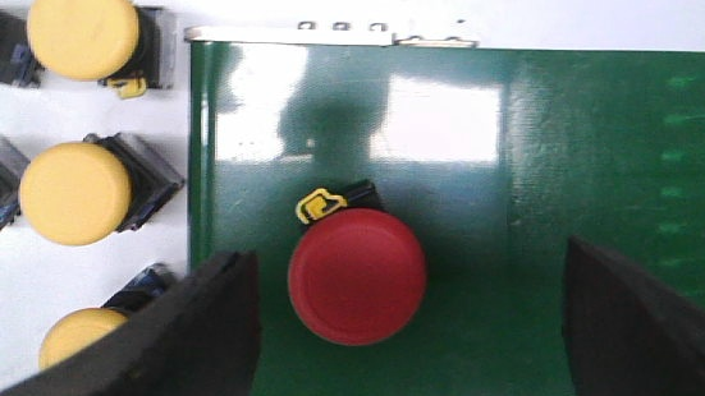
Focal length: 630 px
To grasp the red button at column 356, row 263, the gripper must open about 0.043m.
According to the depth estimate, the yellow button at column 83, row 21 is 0.227m from the camera.
